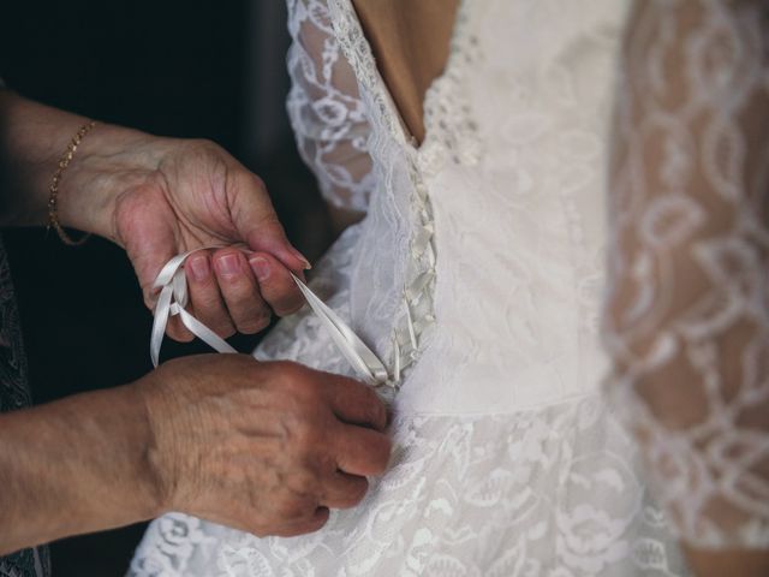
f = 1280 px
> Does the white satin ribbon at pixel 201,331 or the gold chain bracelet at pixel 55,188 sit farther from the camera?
The gold chain bracelet.
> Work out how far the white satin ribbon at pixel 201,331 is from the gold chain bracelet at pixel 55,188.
15.1 centimeters.
